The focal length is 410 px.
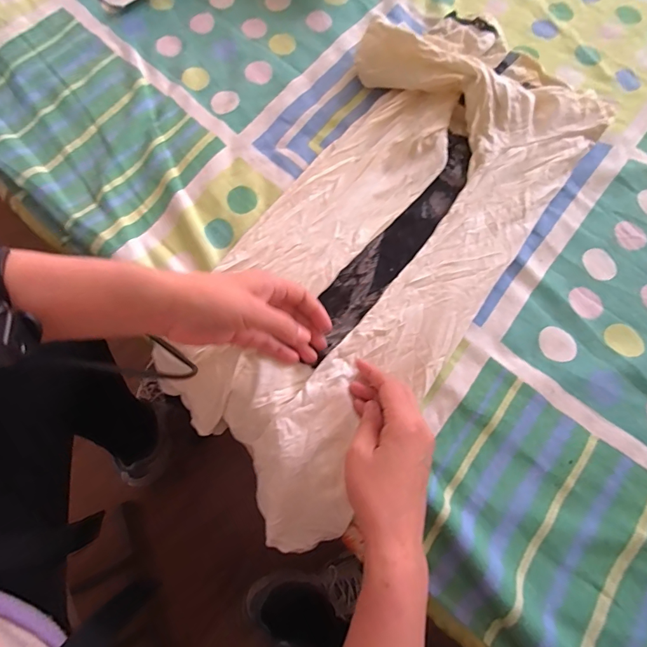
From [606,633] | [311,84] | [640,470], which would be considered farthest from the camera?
[311,84]

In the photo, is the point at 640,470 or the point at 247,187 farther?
the point at 247,187

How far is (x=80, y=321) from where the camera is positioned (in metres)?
0.292

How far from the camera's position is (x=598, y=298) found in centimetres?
42.0

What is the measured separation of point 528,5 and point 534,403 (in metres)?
0.543

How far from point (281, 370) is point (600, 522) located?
0.302m

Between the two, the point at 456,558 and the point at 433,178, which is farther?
the point at 433,178

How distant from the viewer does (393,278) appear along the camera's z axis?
406 millimetres

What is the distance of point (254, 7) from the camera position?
55.4cm

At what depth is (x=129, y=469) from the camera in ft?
2.273

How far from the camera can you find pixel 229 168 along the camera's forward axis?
458 millimetres

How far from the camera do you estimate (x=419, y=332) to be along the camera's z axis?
0.389 m

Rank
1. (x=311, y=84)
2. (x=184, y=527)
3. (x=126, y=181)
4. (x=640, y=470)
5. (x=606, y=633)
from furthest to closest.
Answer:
1. (x=184, y=527)
2. (x=311, y=84)
3. (x=126, y=181)
4. (x=640, y=470)
5. (x=606, y=633)

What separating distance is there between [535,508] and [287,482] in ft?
0.700

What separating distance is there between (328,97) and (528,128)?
0.228 m

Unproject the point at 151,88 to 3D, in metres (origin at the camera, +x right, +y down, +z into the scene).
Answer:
(-0.212, -0.288, 0.505)

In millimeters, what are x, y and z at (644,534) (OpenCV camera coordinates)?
(267, 176, 341)

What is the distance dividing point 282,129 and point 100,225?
0.229 meters

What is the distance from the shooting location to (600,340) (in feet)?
1.322

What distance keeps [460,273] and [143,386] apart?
610 millimetres

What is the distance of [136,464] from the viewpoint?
2.293 ft

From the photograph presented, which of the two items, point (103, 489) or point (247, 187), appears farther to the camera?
point (103, 489)

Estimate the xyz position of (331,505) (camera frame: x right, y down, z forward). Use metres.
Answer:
(0.006, 0.157, 0.346)
